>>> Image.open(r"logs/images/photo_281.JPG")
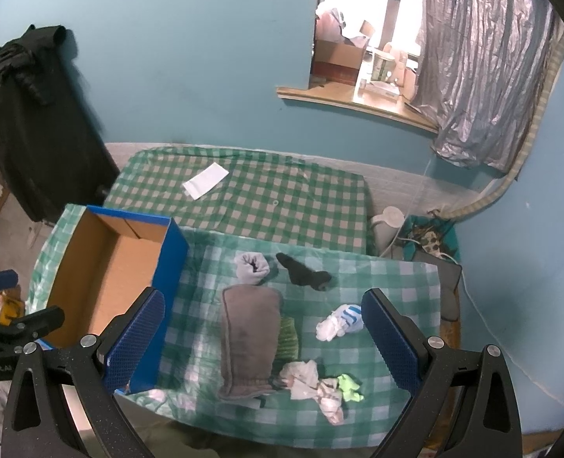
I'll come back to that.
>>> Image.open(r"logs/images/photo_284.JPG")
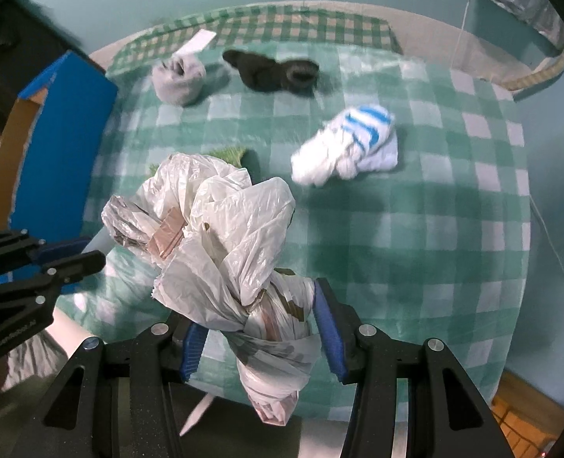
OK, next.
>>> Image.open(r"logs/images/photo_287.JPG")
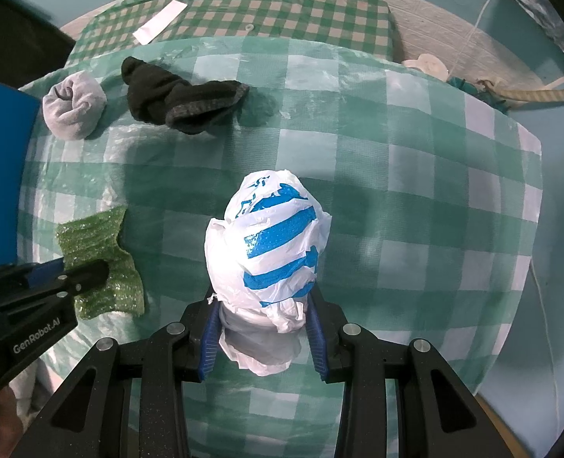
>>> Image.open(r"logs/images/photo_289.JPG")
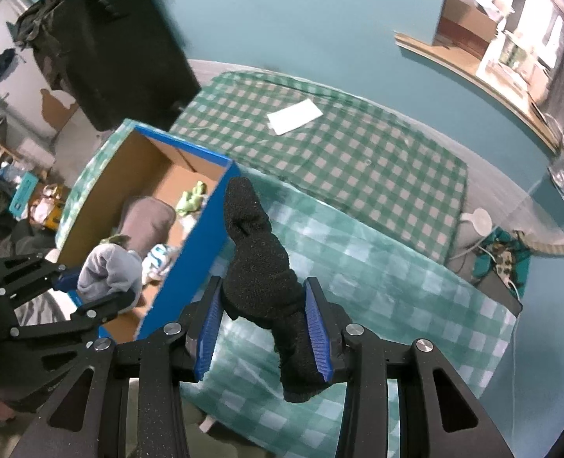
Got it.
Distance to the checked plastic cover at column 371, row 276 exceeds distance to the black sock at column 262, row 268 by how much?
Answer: It's 9.0 in farther away.
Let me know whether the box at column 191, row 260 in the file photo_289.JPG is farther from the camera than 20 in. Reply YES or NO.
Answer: NO
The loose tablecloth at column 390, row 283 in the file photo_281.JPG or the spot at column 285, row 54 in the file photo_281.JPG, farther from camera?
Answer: The spot at column 285, row 54 in the file photo_281.JPG is further away.
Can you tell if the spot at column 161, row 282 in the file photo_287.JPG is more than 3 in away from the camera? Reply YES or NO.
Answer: YES
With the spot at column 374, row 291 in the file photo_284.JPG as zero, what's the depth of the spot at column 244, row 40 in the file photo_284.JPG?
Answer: About 16.6 in further away.
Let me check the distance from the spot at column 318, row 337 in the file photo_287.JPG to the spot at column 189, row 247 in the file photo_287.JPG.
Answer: ~4.1 in
